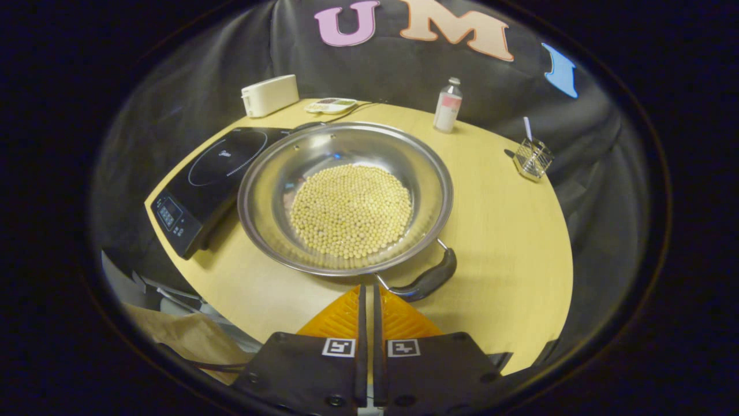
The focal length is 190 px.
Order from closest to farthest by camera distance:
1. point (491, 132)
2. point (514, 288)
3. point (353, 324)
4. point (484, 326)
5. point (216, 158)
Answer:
point (353, 324)
point (484, 326)
point (514, 288)
point (216, 158)
point (491, 132)

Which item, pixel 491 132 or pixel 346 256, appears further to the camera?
pixel 491 132

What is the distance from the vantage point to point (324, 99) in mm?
600

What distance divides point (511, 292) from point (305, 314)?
0.280m

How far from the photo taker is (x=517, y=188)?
33.3 cm

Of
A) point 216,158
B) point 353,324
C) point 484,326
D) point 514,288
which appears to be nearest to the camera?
point 353,324

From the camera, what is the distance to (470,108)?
50.6 cm

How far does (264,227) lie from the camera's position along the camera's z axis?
198mm

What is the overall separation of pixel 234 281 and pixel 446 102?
62.4 cm

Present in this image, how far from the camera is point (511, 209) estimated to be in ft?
0.955

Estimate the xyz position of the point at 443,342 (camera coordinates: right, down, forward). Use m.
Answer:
(0.034, 0.069, 0.061)

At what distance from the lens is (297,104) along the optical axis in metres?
0.621

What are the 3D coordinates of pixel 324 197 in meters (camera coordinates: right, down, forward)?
(-0.067, -0.026, 0.268)

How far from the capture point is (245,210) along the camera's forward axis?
0.616 feet

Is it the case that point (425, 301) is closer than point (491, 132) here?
Yes

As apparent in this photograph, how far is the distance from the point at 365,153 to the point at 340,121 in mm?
278

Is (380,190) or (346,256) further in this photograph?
(380,190)

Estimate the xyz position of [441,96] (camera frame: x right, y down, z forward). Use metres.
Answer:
(0.196, -0.362, 0.390)

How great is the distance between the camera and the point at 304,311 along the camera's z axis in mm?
175

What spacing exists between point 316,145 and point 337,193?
10.7 cm

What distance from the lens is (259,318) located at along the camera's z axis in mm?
159

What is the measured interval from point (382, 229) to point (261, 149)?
278mm

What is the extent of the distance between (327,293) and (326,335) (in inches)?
4.85
